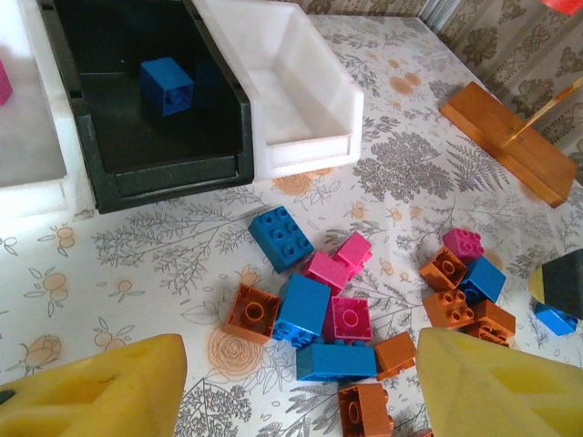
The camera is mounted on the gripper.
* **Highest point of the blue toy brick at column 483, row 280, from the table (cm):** 3.2
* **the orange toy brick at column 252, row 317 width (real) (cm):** 3.3
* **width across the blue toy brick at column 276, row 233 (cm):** 3.5
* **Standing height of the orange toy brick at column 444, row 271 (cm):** 2.4
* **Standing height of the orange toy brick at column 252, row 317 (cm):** 2.4
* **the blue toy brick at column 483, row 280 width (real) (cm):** 3.6
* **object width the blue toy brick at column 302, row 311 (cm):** 3.2
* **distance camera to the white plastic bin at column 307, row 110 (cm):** 39.7
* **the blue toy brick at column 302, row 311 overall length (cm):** 5.0
